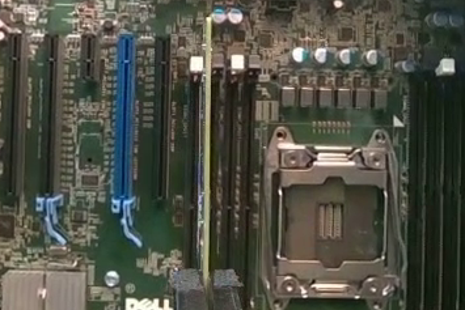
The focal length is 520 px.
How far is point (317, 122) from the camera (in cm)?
29.2
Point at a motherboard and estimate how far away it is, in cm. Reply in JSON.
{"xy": [134, 124], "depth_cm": 29.1}
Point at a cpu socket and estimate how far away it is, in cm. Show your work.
Location: (329, 249)
Edge pixels: (330, 147), (330, 297)
Apparent span = 297 - 147 = 150 px
Physical span ≈ 8.3 cm
Depth = focal length * physical span / apparent span = 520 * 8.3 / 150 = 28.8 cm
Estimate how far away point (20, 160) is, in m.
0.284
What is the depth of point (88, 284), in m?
0.288
